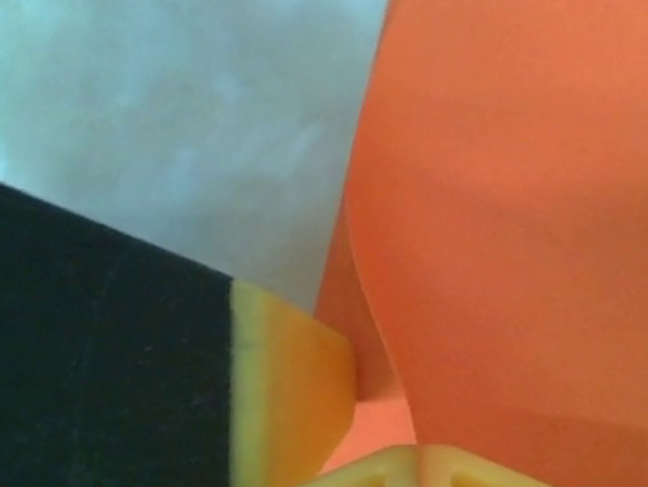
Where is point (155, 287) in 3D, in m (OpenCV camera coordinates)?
(-0.019, 0.005, 0.082)

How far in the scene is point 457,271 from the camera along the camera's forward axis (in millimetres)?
119

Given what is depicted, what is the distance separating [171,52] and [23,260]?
87mm

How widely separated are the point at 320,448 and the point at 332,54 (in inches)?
2.80

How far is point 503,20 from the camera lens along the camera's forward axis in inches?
4.53

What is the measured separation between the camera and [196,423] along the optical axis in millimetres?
83

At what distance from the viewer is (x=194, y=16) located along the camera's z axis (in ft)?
0.487

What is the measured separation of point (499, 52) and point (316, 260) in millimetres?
51

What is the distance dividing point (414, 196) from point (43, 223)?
0.065 meters

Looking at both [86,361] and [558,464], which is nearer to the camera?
[86,361]

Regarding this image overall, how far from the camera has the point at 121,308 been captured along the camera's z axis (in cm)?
8.0

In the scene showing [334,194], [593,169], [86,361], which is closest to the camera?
[86,361]

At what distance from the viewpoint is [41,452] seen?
7.4cm

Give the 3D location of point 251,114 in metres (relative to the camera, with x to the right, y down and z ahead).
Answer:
(-0.014, -0.026, 0.141)

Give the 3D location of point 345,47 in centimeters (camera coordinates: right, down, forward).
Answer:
(0.4, -3.7, 13.0)

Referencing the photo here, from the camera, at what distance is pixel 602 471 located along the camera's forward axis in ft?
0.348

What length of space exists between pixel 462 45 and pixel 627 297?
0.051 metres

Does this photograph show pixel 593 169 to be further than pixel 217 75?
No

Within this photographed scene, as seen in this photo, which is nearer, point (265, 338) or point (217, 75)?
point (265, 338)

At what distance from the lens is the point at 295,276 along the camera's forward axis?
5.34 inches

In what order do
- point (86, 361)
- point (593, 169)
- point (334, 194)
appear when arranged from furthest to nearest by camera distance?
1. point (334, 194)
2. point (593, 169)
3. point (86, 361)

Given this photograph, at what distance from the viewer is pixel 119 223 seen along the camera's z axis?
0.159 metres
